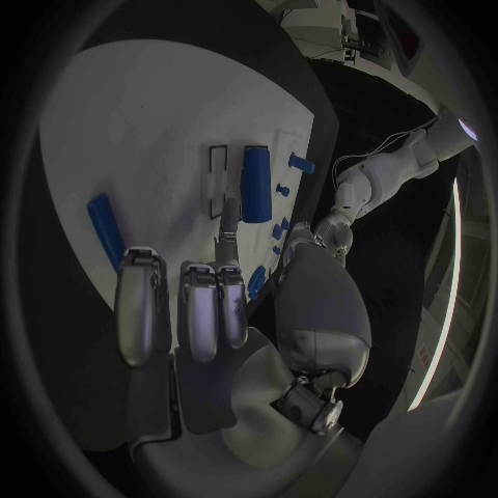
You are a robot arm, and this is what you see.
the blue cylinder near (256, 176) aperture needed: 0.029m
